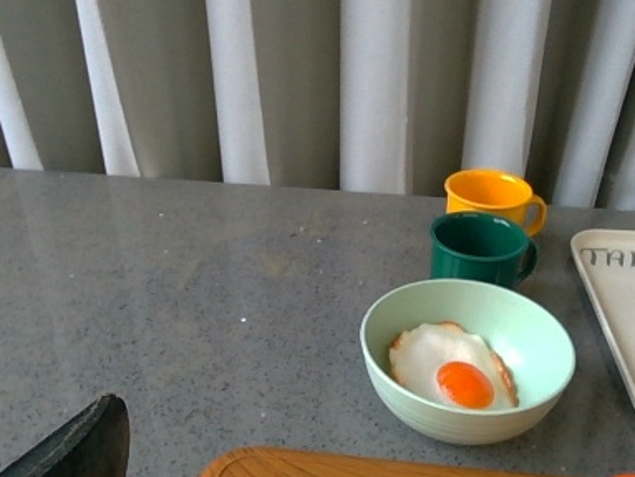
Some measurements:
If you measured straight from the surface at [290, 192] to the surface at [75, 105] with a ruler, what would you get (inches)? About 10.2 in, straight-line.
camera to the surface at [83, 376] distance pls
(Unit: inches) Somewhere near 17.6 in.
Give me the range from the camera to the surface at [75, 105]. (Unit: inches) I'd estimate 29.2 in.
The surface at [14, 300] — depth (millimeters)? The camera is 528 mm from the surface at [14, 300].
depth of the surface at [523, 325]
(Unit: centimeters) I'd say 43.3 cm.
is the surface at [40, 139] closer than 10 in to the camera no
